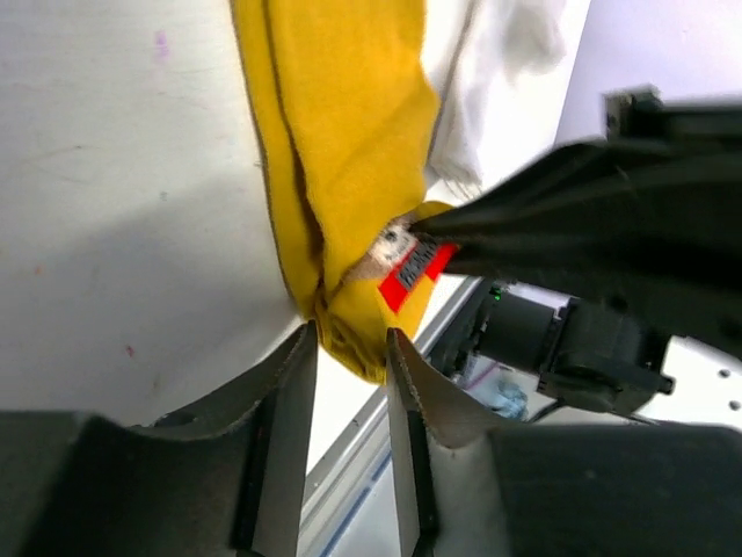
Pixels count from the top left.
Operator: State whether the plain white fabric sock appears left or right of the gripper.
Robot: Right.
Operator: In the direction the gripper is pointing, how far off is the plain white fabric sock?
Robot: 20 cm.
